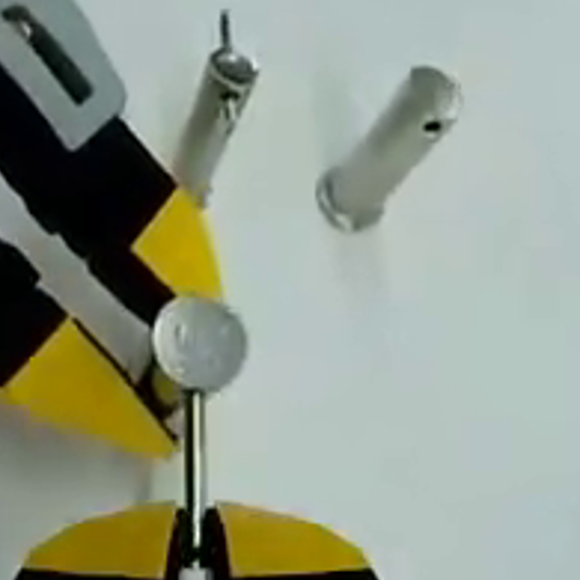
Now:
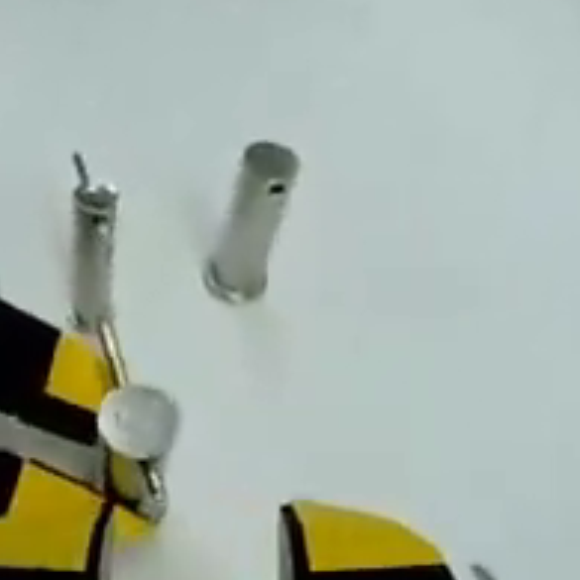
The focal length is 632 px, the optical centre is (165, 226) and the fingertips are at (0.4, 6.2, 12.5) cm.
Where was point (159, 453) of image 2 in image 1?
[209, 387]
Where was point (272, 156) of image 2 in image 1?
[434, 86]
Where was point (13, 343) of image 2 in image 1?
[117, 178]
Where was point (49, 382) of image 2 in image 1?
[139, 239]
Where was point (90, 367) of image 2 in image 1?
[193, 241]
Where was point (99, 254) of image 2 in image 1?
[217, 132]
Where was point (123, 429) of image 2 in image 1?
[179, 348]
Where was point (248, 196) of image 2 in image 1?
[398, 122]
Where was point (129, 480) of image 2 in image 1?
[169, 390]
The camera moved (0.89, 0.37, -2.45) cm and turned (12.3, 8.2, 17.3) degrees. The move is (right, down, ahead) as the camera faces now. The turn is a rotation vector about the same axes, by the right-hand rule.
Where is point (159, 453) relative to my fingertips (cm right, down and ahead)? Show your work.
Match in image 1: (209, 387)
Lens distortion: small
With the camera's turn undone = (209, 387) rotated by (-12.3, -8.2, -17.3) degrees = (190, 530)
Parallax in y = 530 − 453 = 77 px
Pixels from centre = 530 − 226 = 304 px
Depth = (focal length × move down − pixels from centre × move ahead) / parallax = (632 × 0.37 − 304 × (-2.45)) / 77 = (233.84 − (-744.8)) / 77 = 978.64 / 77 = 12.7 cm
Right of the camera ≈ -0.1 cm
Down from the camera ≈ 4.8 cm
Offset = (right, down, depth) − fingertips = (-0.1, 4.8, 12.7) − (0.4, 6.2, 12.5) = (-0.5, -1.4, 0.2) cm
If I closed now, would that point be between the fingertips? maybe
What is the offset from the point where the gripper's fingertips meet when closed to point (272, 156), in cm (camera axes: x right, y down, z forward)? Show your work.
Match in image 1: (434, 86)
Lens distortion: too large to triangulate
Estimated depth ≈ 20.7 cm
Right of the camera = (x − centre x) × depth / focal length = (272 − 165) × 20.7 / 632 = 3.5 cm
Down from the camera = (y − centre y) × depth / focal length = (156 − 226) × 20.7 / 632 = -2.3 cm
Offset = (right, down, depth) − fingertips = (3.5, -2.3, 20.7) − (0.4, 6.2, 12.5) = (3.1, -8.5, 8.2) cm
If I closed now, would that point be between the fingertips? no
